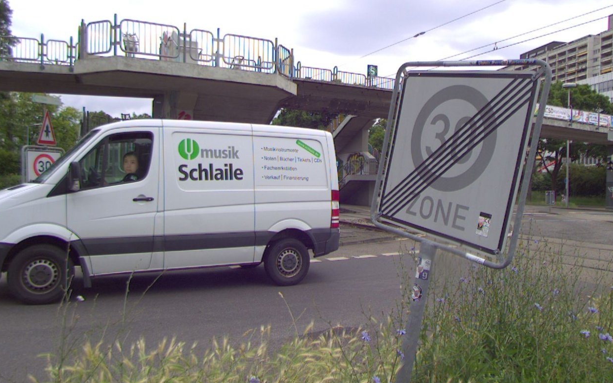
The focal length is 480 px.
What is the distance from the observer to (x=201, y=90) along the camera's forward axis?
1491cm

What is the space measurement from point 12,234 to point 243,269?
3643 millimetres

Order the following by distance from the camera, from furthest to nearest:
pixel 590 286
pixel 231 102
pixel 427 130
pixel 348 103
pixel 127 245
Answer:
1. pixel 348 103
2. pixel 231 102
3. pixel 590 286
4. pixel 127 245
5. pixel 427 130

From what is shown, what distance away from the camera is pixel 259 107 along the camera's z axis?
16255 mm

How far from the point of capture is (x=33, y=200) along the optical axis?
19.3 ft

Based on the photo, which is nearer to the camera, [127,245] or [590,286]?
[127,245]

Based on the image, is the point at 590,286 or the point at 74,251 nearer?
the point at 74,251

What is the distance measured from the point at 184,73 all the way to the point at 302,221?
6.91 m

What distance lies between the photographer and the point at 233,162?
6874mm

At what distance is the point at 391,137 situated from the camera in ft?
8.70

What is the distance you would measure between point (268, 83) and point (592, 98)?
2245 inches

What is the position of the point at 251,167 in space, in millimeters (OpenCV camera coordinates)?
(-796, -344, 7073)

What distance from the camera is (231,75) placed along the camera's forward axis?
42.8ft

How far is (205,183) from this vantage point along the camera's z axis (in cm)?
678

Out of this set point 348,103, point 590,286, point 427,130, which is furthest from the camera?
point 348,103

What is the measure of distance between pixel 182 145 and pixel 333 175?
2365 millimetres

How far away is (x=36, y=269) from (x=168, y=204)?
5.55ft

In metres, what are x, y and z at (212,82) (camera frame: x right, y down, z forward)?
(-2.63, -2.94, 13.66)

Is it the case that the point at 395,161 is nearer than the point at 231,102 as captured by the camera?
Yes

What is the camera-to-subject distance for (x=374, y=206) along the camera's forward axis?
9.04ft

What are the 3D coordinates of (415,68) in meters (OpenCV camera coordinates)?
(0.59, -0.65, 2.62)

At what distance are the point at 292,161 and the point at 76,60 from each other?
7.94m

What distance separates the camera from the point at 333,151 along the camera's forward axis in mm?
7756
